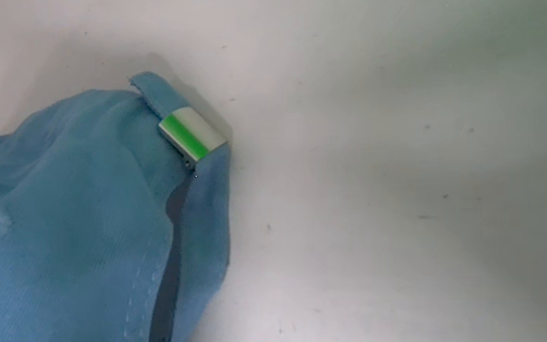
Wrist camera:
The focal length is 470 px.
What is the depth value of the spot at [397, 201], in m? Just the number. 0.148
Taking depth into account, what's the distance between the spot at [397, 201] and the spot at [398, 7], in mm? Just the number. 54
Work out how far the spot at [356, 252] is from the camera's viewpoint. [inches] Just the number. 6.0
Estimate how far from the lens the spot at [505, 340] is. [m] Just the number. 0.135
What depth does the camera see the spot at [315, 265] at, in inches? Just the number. 6.2
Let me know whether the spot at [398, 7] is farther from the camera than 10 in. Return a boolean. False
